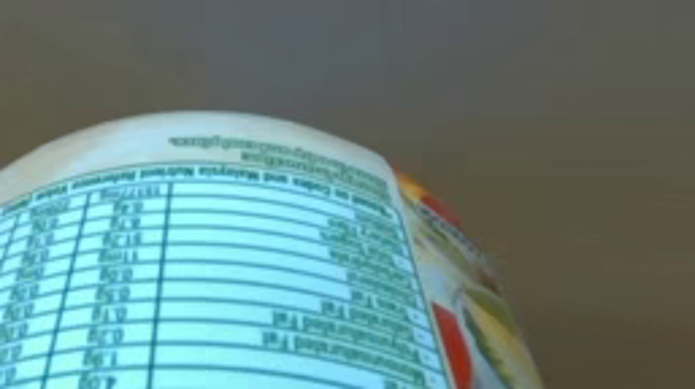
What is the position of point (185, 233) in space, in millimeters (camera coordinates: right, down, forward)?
(-14, 3, 76)

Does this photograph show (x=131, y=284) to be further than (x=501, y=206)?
No

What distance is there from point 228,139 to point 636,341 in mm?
230

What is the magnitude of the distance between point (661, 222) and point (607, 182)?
2.2 cm

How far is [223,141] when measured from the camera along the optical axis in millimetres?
89

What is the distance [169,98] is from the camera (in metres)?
0.236

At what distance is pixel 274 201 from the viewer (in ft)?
0.271

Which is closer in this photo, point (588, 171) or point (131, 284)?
point (131, 284)

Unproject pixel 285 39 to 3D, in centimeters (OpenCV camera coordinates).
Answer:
(-1.6, -4.0, 22.4)

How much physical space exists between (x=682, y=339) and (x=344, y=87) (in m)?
0.136

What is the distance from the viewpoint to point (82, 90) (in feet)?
0.771

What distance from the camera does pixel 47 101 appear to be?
23.7 cm

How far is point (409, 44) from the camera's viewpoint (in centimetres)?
22.5

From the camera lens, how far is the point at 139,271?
0.072 metres

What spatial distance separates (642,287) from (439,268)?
0.668 ft

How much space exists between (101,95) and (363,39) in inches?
2.89

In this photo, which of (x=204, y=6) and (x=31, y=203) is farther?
(x=204, y=6)

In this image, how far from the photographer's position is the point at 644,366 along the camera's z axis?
298 millimetres

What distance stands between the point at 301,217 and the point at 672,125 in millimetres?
181

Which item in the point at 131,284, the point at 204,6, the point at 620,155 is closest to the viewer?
the point at 131,284

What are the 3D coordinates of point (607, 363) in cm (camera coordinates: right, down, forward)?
(8.0, 5.3, 29.8)

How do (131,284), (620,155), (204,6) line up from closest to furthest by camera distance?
(131,284) < (204,6) < (620,155)

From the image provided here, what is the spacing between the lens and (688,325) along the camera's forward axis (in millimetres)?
286
